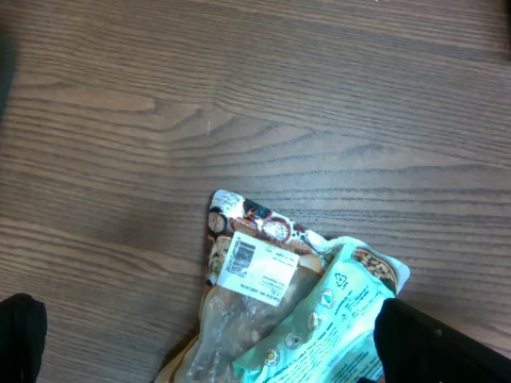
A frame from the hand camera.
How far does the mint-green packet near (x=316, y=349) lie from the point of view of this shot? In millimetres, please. 219 millimetres
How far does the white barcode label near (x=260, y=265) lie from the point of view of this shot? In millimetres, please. 240 millimetres
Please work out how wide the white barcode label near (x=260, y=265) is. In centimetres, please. 4.8 centimetres
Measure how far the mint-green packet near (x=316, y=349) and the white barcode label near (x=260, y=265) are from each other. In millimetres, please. 63 millimetres
